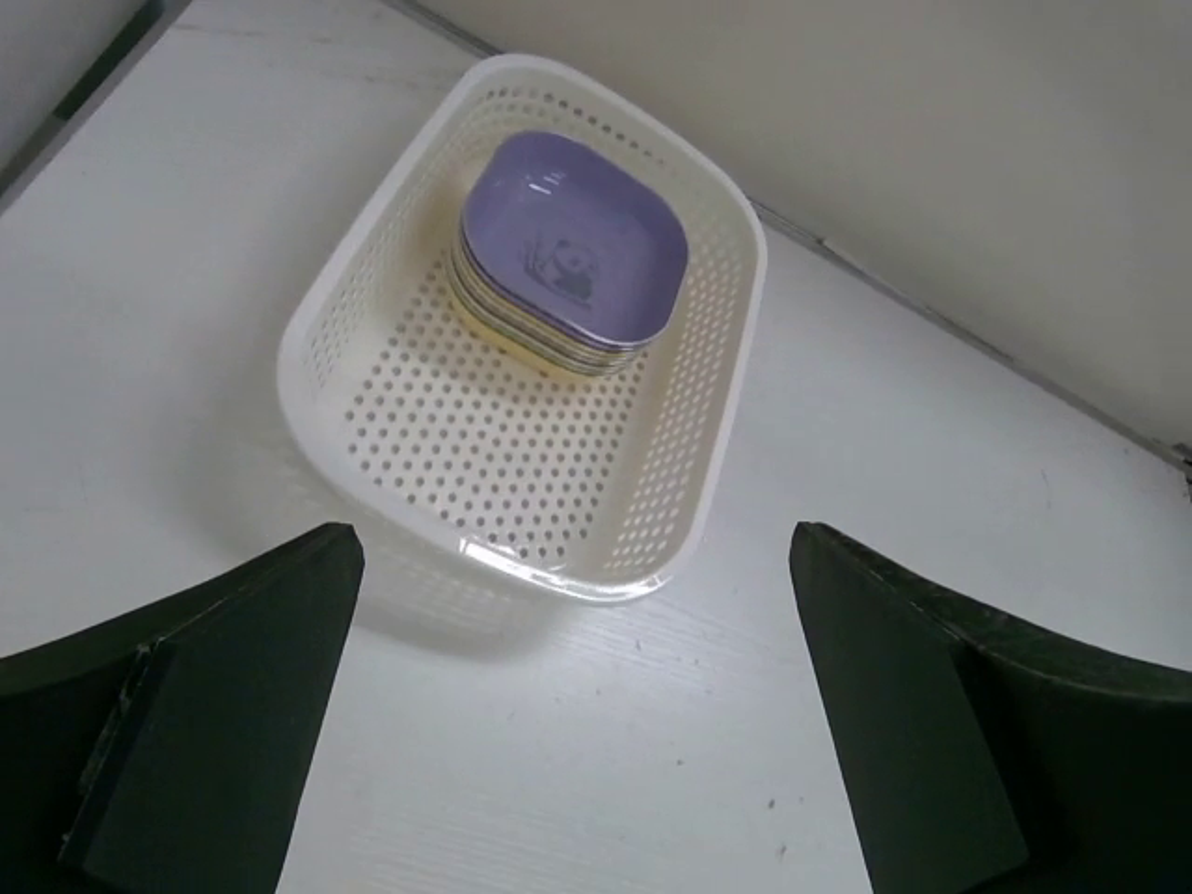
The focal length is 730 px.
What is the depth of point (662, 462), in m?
0.472
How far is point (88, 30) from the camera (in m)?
0.463
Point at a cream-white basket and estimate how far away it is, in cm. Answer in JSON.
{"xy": [561, 485], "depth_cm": 47.0}
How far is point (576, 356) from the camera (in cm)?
45.1
